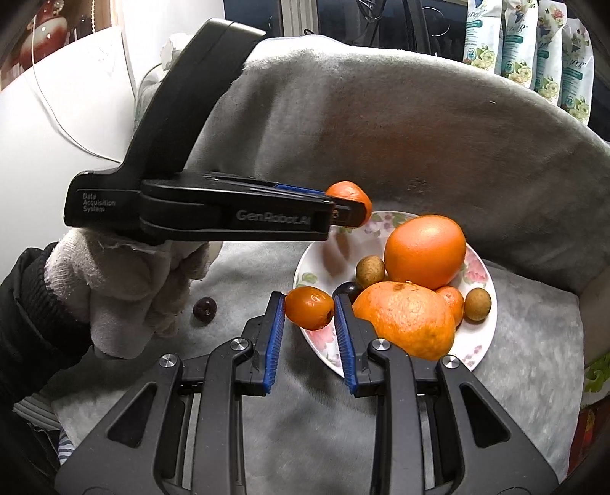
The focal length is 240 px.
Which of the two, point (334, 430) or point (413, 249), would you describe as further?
point (413, 249)

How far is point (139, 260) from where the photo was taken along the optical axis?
92 millimetres

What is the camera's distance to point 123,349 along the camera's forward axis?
0.10 meters

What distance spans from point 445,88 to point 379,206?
15.1cm

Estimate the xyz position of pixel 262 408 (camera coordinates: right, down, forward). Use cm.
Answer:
(-3.2, 12.3, 13.7)

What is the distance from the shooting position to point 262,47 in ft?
0.66

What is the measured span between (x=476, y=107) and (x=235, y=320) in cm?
27.9

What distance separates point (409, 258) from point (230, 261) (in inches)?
6.98

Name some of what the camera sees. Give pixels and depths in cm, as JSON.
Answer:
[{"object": "rough-skinned mandarin", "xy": [404, 320], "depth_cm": 11.1}, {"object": "big grey fleece-covered cushion", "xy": [419, 126], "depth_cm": 17.1}, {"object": "grey plush blanket", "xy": [343, 422], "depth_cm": 12.6}, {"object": "flowered ceramic plate", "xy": [484, 331], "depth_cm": 13.6}, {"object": "dark cherry-like fruit", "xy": [204, 305], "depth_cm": 18.9}, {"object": "large smooth orange", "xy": [425, 251], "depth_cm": 16.1}]

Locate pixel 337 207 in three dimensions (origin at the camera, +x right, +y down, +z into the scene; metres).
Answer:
(0.019, -0.020, 0.144)

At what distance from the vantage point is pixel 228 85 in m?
0.08

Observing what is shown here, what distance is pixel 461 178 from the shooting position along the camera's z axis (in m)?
0.18

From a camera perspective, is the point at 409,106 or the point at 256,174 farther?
the point at 256,174

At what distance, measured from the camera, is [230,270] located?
0.23 m

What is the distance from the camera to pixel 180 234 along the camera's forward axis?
72 mm

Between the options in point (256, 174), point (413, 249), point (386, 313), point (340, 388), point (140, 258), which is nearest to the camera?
point (140, 258)

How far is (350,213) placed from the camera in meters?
0.15

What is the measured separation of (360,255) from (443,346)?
129 mm
